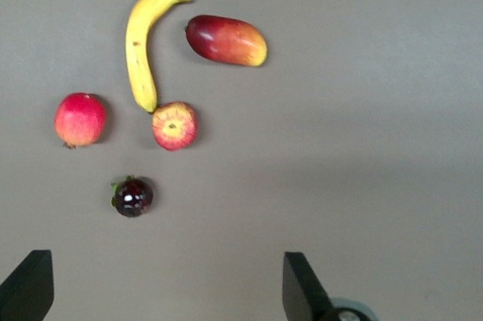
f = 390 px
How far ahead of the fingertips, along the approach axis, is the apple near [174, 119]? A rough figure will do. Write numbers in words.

Forty centimetres

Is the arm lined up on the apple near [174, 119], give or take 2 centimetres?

Nope

